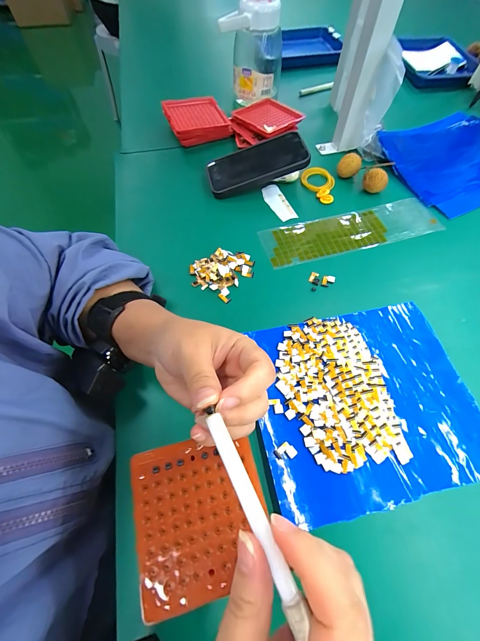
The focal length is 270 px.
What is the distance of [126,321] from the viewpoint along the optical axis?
0.241 meters

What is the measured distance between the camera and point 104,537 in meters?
0.236

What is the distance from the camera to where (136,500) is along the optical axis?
0.180m

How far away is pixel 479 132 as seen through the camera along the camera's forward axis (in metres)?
0.539

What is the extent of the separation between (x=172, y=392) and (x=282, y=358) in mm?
141

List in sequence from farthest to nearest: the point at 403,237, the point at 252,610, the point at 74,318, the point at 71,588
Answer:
the point at 403,237 > the point at 74,318 > the point at 71,588 > the point at 252,610

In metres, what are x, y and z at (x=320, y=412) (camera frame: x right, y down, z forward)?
(0.083, 0.095, 0.282)

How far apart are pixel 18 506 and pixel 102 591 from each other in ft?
0.417

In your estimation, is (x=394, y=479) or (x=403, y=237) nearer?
(x=394, y=479)

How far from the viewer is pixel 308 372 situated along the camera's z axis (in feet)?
0.990

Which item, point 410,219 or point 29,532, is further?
point 410,219

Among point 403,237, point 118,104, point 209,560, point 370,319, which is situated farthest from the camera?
point 118,104

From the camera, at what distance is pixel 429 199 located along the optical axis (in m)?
0.444

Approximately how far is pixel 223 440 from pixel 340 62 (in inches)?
26.35

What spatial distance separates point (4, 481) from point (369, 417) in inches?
12.03

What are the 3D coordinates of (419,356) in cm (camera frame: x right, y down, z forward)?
(20.7, 4.2, 31.6)

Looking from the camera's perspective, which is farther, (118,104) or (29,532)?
(118,104)

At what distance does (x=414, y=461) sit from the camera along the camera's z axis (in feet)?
0.859

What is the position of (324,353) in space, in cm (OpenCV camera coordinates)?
(9.7, 3.8, 31.5)

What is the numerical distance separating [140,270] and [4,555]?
0.241 m

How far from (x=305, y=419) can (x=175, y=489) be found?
0.147m

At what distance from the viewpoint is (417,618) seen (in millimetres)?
212

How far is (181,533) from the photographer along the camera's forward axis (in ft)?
0.570
